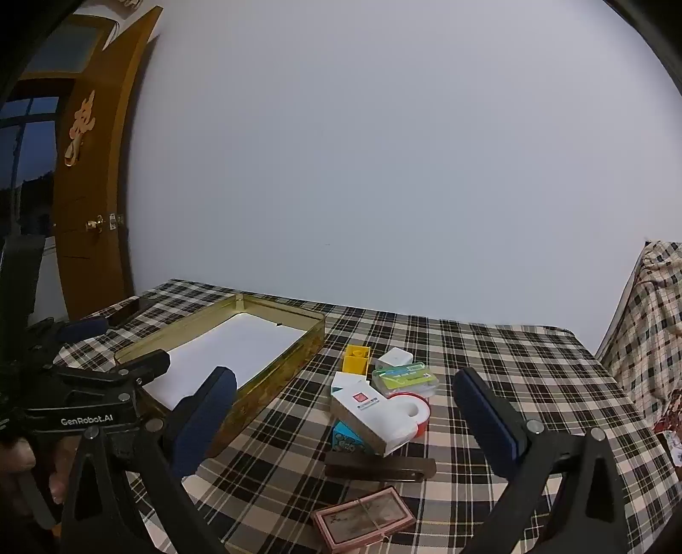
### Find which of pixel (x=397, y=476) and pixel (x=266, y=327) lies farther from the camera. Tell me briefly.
Measured from the camera, the farther of pixel (x=397, y=476) and pixel (x=266, y=327) is pixel (x=266, y=327).

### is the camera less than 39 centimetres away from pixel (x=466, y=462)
Yes.

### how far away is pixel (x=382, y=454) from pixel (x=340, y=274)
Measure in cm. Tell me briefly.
The segment joining pixel (x=340, y=274) and pixel (x=382, y=454) has a length of 43.3 centimetres.

